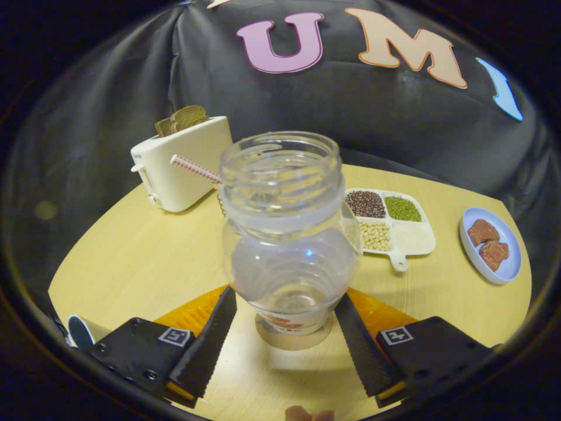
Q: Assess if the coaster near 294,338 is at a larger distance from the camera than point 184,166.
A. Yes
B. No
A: B
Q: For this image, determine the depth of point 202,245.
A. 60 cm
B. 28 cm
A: B
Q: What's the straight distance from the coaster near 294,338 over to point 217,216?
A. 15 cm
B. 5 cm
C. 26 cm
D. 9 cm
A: C
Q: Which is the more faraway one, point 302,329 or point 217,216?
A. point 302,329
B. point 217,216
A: B
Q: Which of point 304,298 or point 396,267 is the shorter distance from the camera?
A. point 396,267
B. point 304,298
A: B
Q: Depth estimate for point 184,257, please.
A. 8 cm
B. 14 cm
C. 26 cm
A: C
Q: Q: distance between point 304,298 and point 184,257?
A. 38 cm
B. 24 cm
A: B
